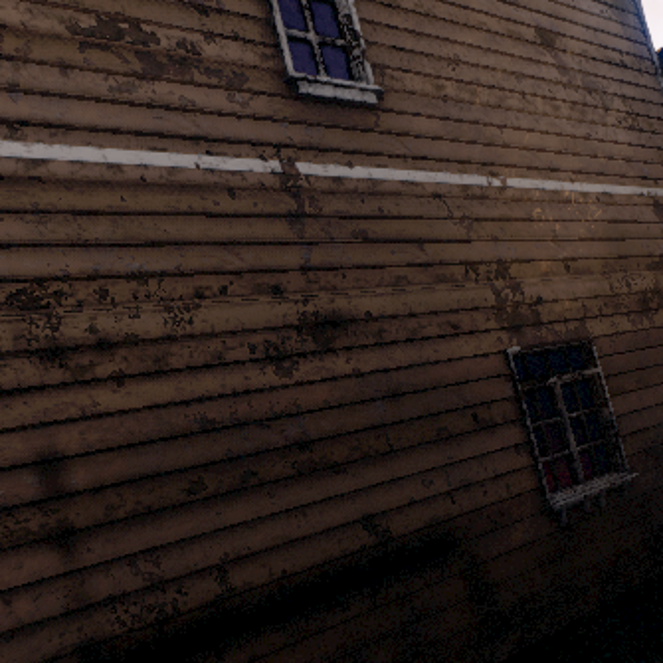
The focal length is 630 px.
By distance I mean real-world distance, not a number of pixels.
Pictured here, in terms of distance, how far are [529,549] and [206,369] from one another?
11.0 ft

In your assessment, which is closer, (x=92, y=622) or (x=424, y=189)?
(x=92, y=622)

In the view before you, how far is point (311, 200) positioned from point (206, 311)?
1433mm

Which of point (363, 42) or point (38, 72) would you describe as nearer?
point (38, 72)

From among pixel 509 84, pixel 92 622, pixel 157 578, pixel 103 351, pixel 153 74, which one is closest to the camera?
pixel 92 622

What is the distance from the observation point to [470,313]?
601 cm

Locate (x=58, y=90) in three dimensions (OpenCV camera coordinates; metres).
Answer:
(-1.76, -1.51, 4.17)

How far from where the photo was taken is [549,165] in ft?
24.6

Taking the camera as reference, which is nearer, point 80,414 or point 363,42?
point 80,414

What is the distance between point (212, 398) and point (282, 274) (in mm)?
1172

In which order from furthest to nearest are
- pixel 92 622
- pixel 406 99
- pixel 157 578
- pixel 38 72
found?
pixel 406 99
pixel 38 72
pixel 157 578
pixel 92 622

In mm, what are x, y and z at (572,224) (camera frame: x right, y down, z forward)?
(2539, -1064, 7471)

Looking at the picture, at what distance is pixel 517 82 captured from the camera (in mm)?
7578

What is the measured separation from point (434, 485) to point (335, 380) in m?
1.21

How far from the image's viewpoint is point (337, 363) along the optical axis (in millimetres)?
4884

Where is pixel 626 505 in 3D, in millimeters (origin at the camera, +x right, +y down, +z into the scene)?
(2958, 1814, 6615)

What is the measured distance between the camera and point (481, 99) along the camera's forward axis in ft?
23.2

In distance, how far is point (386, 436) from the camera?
4963 millimetres

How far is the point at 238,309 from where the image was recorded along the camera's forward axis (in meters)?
4.48

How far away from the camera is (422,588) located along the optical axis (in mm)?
4711

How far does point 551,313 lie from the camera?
22.1ft

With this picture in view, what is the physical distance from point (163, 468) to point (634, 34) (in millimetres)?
8973

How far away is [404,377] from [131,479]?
2.48 metres
